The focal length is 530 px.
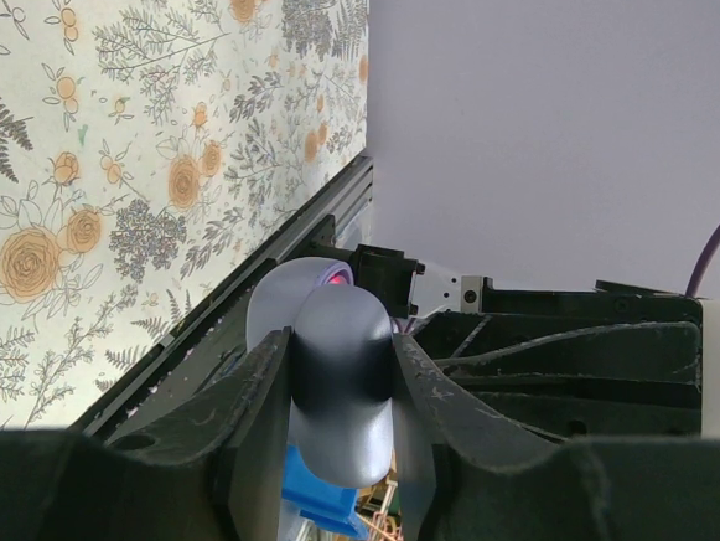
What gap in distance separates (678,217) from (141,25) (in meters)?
0.786

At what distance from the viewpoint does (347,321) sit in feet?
0.432

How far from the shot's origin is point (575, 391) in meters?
0.196

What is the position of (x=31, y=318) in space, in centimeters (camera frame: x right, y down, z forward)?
(-18.4, 2.7, 29.2)

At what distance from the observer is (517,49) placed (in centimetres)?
76.4

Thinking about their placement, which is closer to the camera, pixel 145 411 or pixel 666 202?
pixel 145 411

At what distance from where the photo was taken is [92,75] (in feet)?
1.002

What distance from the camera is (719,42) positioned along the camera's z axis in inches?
27.28

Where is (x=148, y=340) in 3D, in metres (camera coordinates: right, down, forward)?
(-0.161, 0.053, 0.398)

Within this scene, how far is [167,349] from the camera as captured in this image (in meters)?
0.427

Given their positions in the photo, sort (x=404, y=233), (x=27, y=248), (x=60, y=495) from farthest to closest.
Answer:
1. (x=404, y=233)
2. (x=27, y=248)
3. (x=60, y=495)

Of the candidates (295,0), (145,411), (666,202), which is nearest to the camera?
(145,411)

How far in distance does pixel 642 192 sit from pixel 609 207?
0.050 m

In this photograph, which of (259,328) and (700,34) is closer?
(259,328)

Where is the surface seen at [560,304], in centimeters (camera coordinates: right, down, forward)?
(8.6, 1.5, 23.1)

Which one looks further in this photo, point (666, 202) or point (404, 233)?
point (404, 233)

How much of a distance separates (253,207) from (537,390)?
386mm

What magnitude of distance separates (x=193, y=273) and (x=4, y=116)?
206mm

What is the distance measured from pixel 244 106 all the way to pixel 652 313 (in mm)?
386

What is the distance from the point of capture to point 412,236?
0.963 meters

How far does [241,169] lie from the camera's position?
1.613 feet

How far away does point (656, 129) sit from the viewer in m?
0.764

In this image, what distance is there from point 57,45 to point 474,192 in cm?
70.5
